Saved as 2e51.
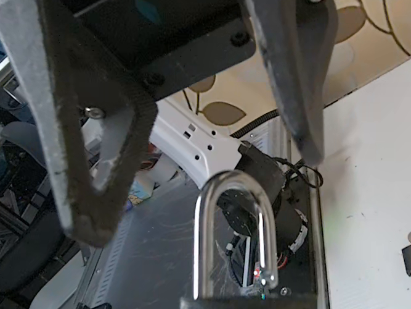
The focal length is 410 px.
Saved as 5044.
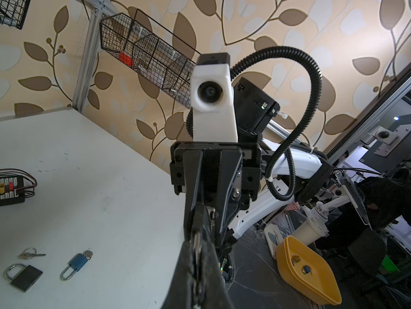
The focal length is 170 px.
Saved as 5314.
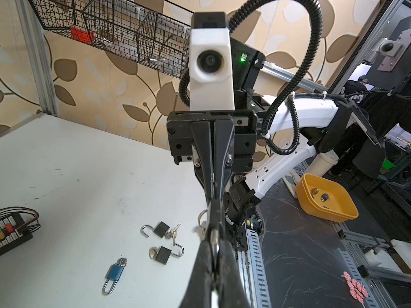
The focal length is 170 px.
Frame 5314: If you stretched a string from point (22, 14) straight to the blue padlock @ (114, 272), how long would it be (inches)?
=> About 29 inches.
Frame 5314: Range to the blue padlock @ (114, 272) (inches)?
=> About 15 inches from the camera.
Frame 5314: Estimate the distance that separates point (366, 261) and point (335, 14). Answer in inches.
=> Close to 32 inches.
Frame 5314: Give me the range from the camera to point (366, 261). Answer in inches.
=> Point (366, 261) sits about 24 inches away.
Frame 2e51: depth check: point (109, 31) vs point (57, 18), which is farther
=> Point (109, 31), I'd say.
